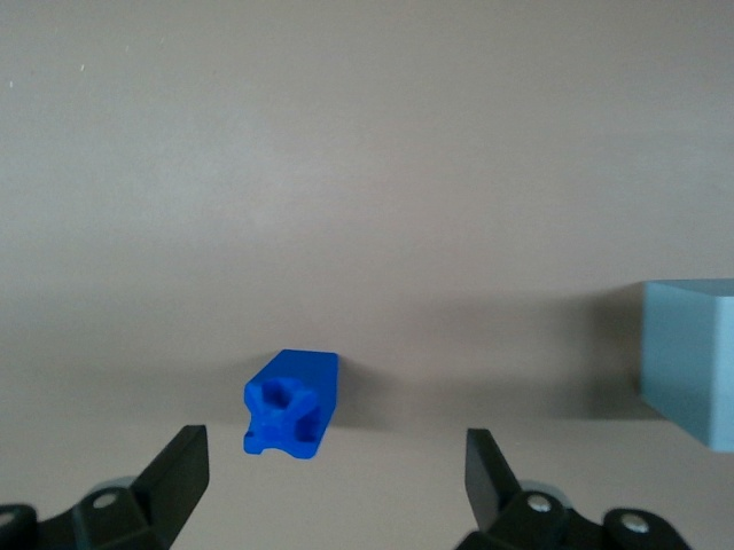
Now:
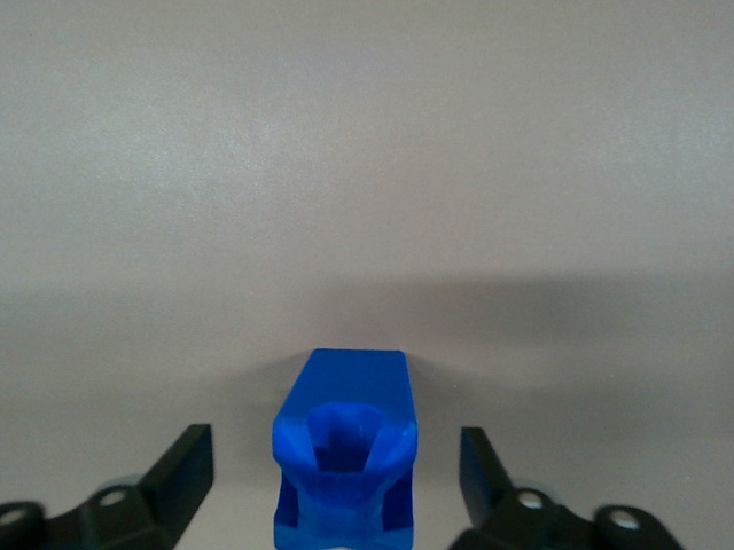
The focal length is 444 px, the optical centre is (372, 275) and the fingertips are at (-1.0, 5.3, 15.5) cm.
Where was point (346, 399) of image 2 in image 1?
[288, 376]
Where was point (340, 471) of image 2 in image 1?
[275, 409]
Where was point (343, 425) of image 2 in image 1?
[283, 390]
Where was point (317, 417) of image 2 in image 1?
[269, 385]
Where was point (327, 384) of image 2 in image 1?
[279, 369]
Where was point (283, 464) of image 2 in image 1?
[249, 407]
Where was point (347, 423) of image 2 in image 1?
[286, 389]
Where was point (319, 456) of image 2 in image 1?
[266, 403]
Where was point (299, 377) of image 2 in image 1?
[266, 365]
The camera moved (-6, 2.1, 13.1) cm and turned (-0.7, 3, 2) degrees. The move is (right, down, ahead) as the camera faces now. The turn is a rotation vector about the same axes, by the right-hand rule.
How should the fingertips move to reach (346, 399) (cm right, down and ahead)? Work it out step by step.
In image 1: (288, 376)
Lens distortion: small
Corrected for the turn = (288, 376) rotated by (0.7, -3, -2) degrees = (267, 375)
Shift in x = 267 - 346 = -79 px
Pixels from centre = 267 - 372 = -105 px
Depth = (focal length * move right - pixels from centre * move ahead) / shift = (444 * (-6) - (-105) * 13.1) / (-79) = (-2664 - (-1375.5)) / (-79) = -1288.5 / (-79) = 16.3 cm
Right of the camera = (x - centre x) * depth / focal length = (346 - 372) * 16.3 / 444 = -1.0 cm
Down from the camera = (y - centre y) * depth / focal length = (399 - 275) * 16.3 / 444 = 4.6 cm
Offset = (right, down, depth) - fingertips = (-1.0, 4.6, 16.3) - (-1.0, 5.3, 15.5) = (0.0, -0.7, 0.8) cm
Would the fingertips close on that exact spot? maybe
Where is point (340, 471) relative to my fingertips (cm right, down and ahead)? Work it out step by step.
In image 1: (275, 409)
Lens distortion: small
Corrected for the turn = (275, 409) rotated by (0.7, -3, -2) degrees = (255, 408)
Shift in x = 255 - 340 = -85 px
Pixels from centre = 255 - 372 = -117 px
Depth = (focal length * move right - pixels from centre * move ahead) / shift = (444 * (-6) - (-117) * 13.1) / (-85) = (-2664 - (-1532.7)) / (-85) = -1131.3 / (-85) = 13.3 cm
Right of the camera = (x - centre x) * depth / focal length = (340 - 372) * 13.3 / 444 = -1.0 cm
Down from the camera = (y - centre y) * depth / focal length = (471 - 275) * 13.3 / 444 = 5.9 cm
Offset = (right, down, depth) - fingertips = (-1.0, 5.9, 13.3) - (-1.0, 5.3, 15.5) = (0.0, 0.6, -2.2) cm
Would the fingertips close on that exact spot? yes
